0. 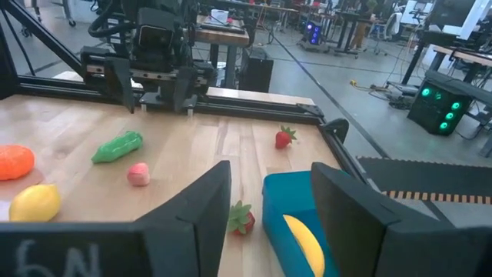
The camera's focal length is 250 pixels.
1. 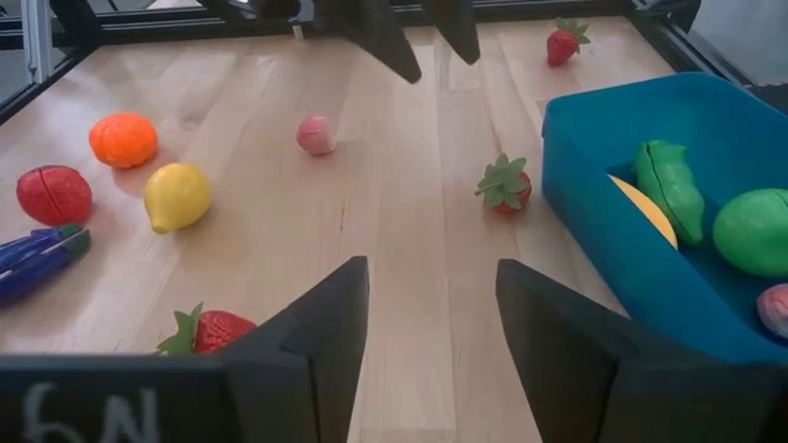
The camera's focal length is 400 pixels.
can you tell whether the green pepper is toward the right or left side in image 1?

right

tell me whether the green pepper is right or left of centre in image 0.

left

